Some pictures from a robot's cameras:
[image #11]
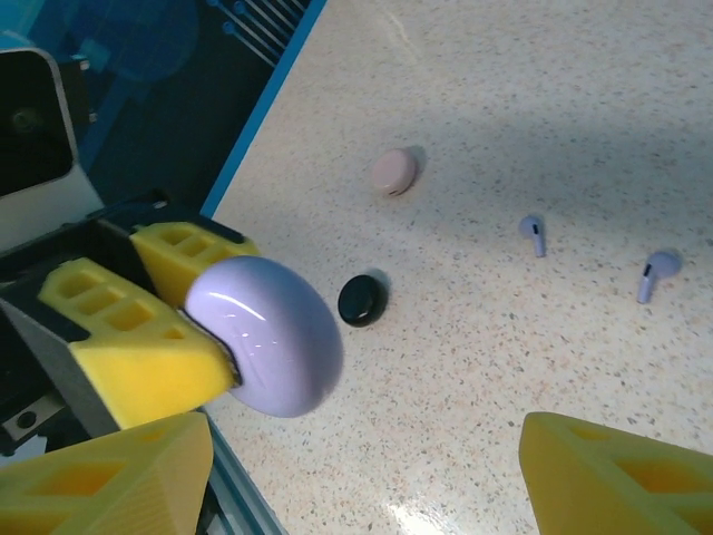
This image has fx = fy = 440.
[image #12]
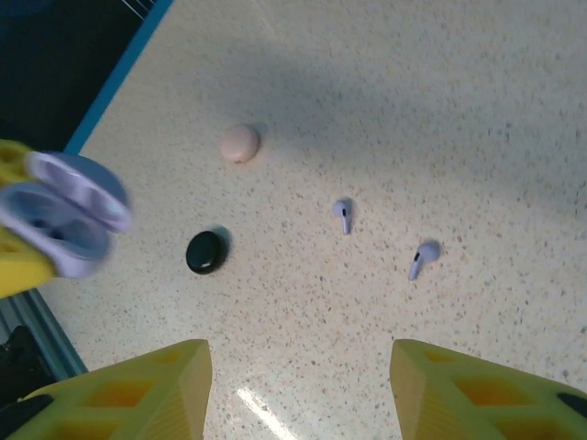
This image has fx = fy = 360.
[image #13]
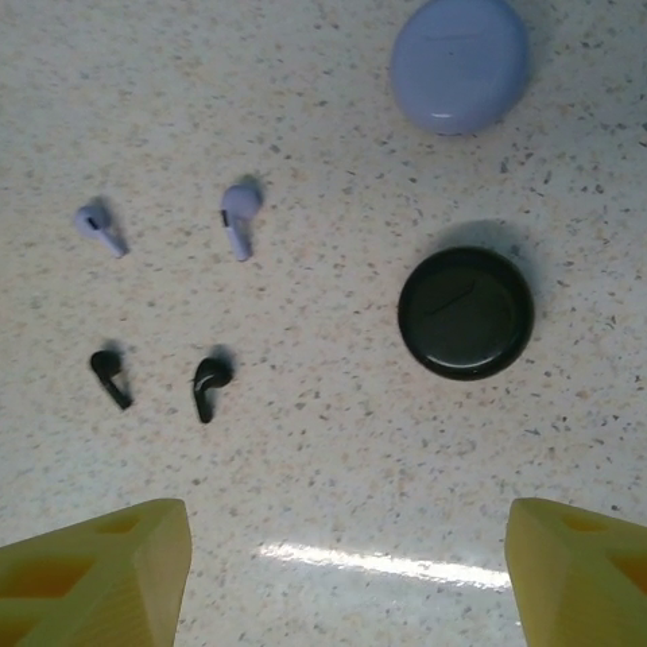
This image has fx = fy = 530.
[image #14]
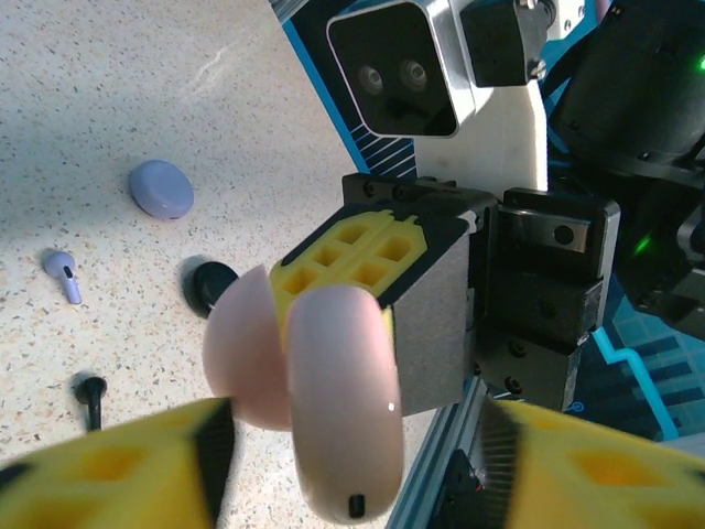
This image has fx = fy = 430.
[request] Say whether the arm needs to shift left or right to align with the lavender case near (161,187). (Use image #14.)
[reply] I'd say left.
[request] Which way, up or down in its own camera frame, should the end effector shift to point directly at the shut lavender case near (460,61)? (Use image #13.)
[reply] Looks like up.
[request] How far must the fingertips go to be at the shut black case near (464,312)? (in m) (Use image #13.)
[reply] Around 0.111 m to the shut black case near (464,312).
